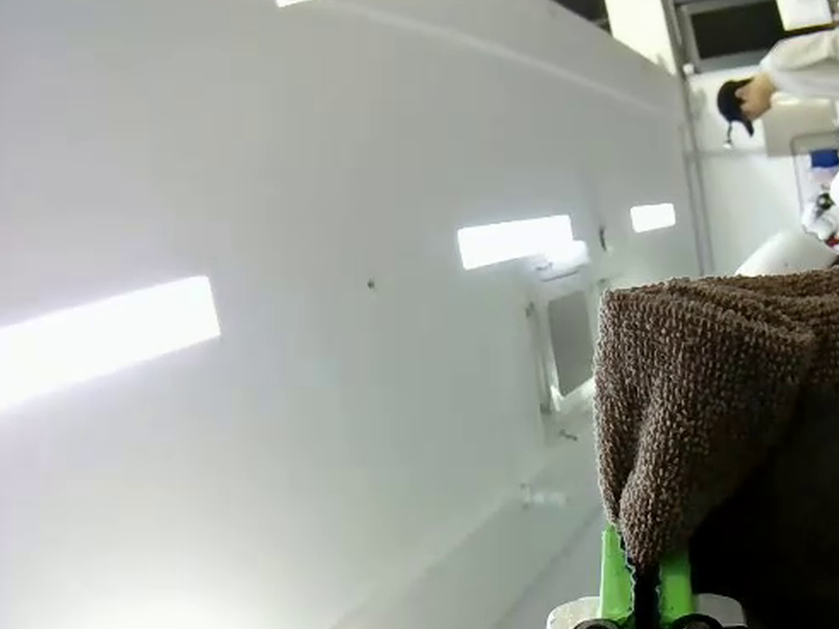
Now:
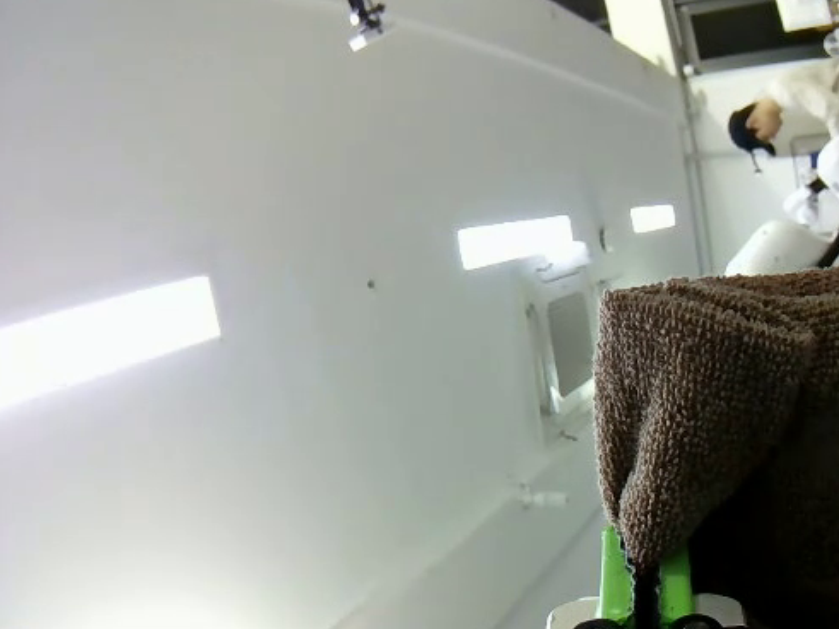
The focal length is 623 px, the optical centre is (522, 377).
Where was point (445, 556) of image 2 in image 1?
[445, 556]
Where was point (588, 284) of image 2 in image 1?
[588, 283]
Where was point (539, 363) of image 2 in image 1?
[539, 362]
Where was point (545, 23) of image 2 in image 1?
[545, 22]
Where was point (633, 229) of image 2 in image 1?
[633, 228]
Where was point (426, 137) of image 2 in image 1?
[425, 137]
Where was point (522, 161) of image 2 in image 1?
[521, 160]
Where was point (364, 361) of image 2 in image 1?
[364, 361]
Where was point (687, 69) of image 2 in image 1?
[687, 68]
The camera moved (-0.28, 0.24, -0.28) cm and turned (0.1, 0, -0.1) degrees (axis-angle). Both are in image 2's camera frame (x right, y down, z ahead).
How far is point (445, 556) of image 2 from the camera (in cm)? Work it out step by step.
Match in image 1: (445, 556)
Lens distortion: small
With the camera's turn undone = (445, 556) rotated by (-0.1, 0, 0.1) degrees = (445, 557)
Shift in y = 557 − 556 = 1 px, too small to triangulate
Depth ≈ 232.2 cm
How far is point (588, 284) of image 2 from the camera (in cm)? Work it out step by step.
Match in image 1: (588, 283)
Lens distortion: small
With the camera's turn undone = (588, 283) rotated by (-0.1, 0, 0.1) degrees = (588, 284)
Shift in x = 588 − 588 = 0 px, too small to triangulate
Depth ≈ 351.0 cm
